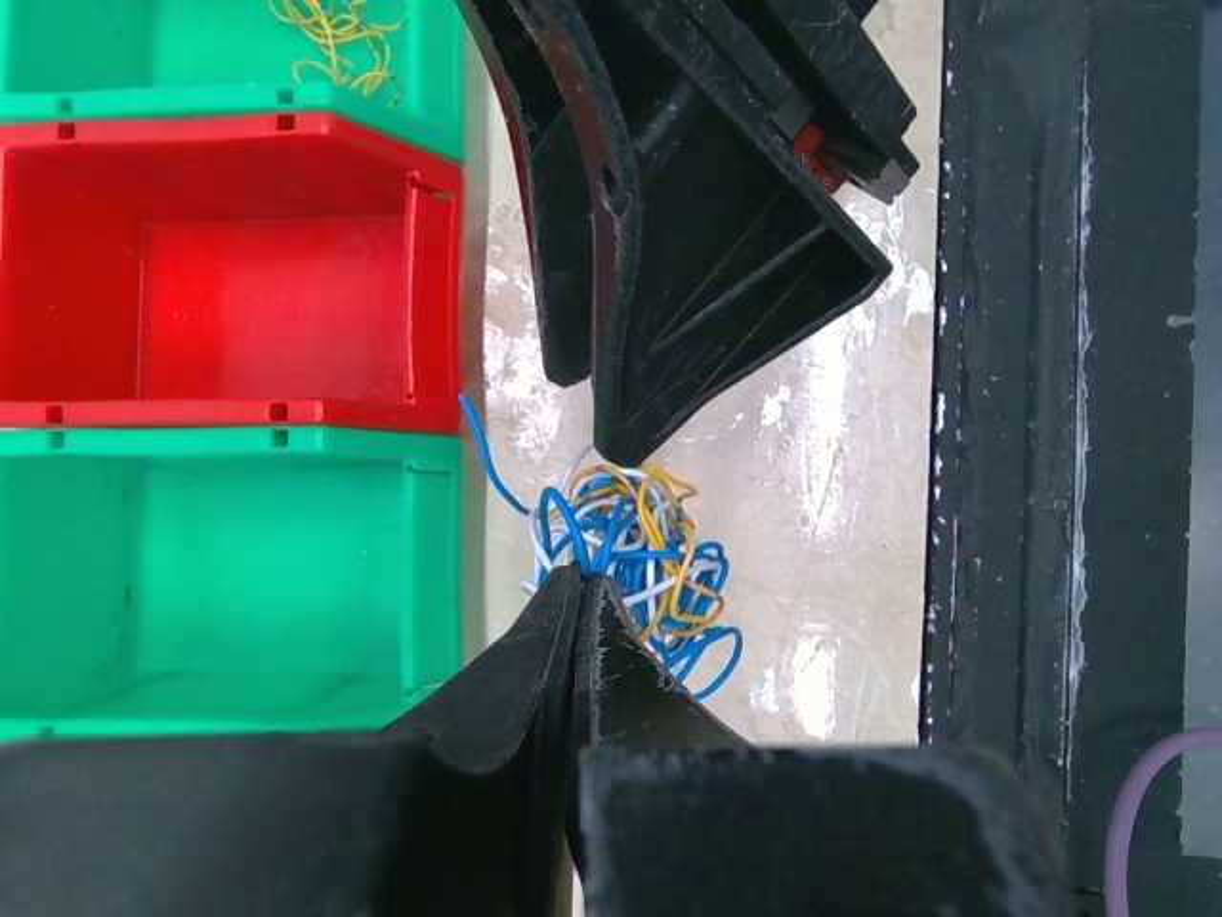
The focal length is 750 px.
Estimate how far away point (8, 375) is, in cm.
28.8
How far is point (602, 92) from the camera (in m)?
0.116
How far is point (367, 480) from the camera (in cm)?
35.3
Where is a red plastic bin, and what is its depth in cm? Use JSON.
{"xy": [226, 272], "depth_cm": 36.0}
